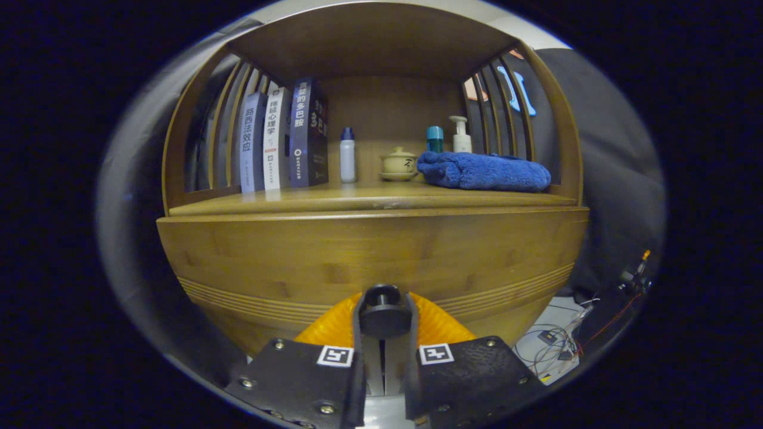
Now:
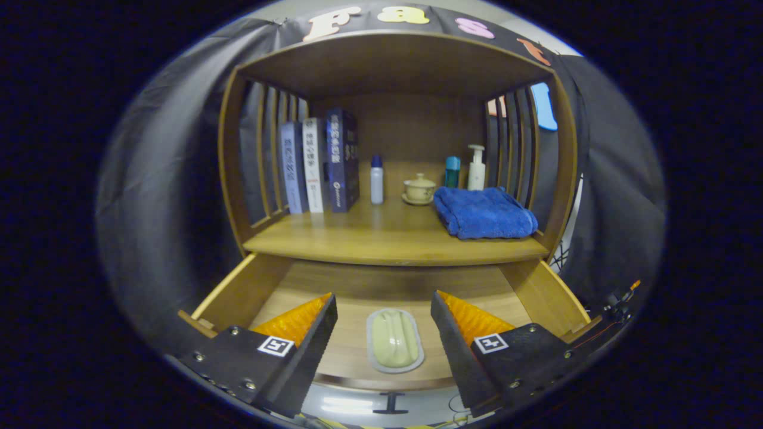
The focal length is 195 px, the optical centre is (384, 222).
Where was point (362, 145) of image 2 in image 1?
[333, 125]
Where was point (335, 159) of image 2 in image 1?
[298, 124]
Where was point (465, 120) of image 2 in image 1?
[444, 100]
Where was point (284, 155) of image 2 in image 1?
[242, 126]
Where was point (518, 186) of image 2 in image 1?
[514, 146]
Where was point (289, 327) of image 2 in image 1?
on the gripper
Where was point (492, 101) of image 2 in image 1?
[469, 80]
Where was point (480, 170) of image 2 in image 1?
[466, 141]
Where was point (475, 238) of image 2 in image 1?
[484, 190]
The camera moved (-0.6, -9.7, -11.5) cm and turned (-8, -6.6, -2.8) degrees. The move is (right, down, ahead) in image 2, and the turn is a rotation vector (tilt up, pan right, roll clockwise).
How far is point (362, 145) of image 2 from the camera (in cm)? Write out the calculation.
Match in image 1: (333, 125)
Lens distortion: too large to triangulate
Depth by eye ~ 51.4 cm
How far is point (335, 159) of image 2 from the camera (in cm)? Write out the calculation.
Match in image 1: (298, 124)
Lens distortion: too large to triangulate
Depth by eye ~ 38.3 cm
